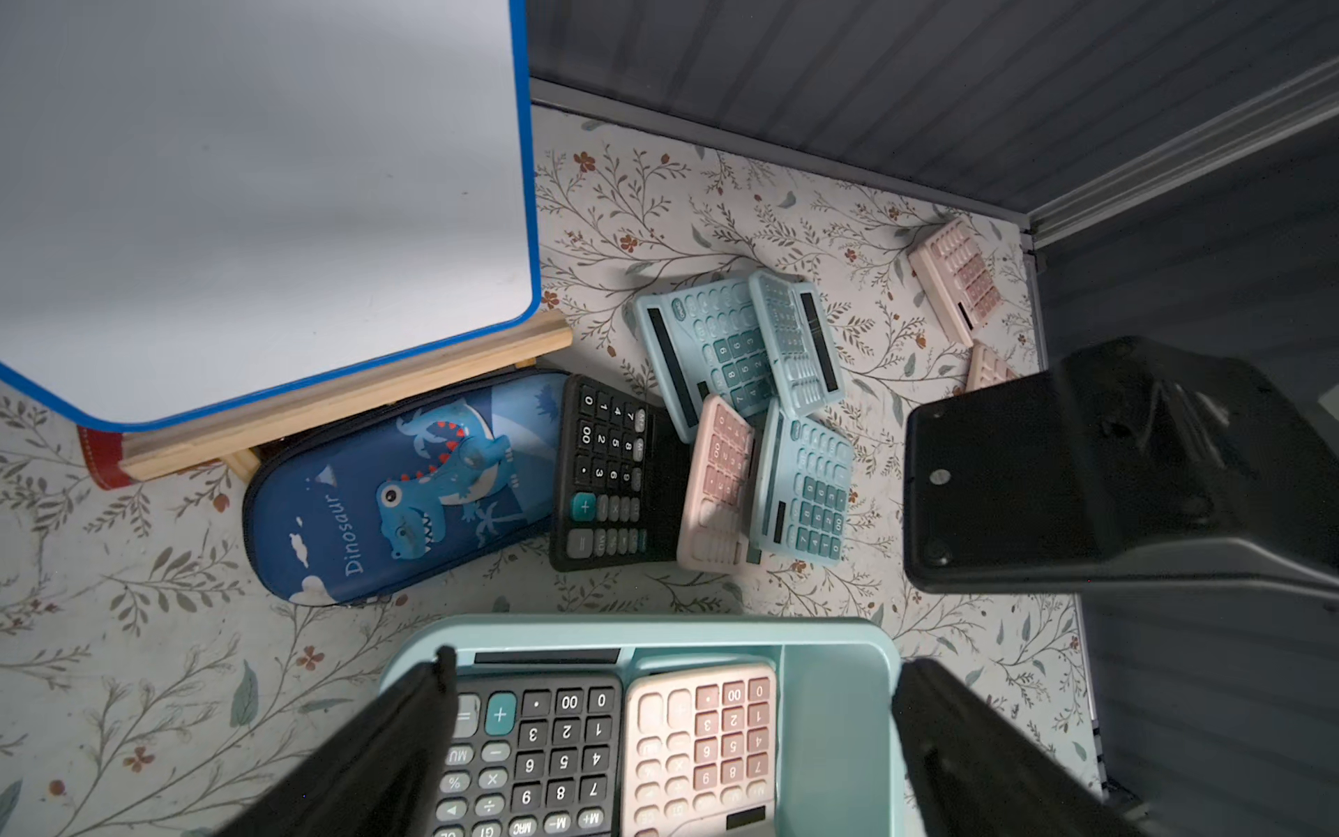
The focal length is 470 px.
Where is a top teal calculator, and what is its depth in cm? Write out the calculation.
Location: (783, 312)
Edge pixels: (782, 278), (816, 410)
Span in pixels = sqrt((816 - 782)^2 + (410 - 278)^2) = 136 px
Physical span ≈ 11.5 cm
Depth = focal length * physical span / span in pixels = 470 * 11.5 / 136 = 39.7 cm
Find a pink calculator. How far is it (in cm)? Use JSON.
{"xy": [718, 501], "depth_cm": 35.6}
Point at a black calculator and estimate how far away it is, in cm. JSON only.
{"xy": [621, 480], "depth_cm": 34.1}
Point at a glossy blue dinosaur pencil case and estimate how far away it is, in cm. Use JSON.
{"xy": [420, 483], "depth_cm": 30.2}
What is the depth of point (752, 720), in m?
0.35
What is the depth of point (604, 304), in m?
0.41
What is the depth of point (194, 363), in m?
0.22
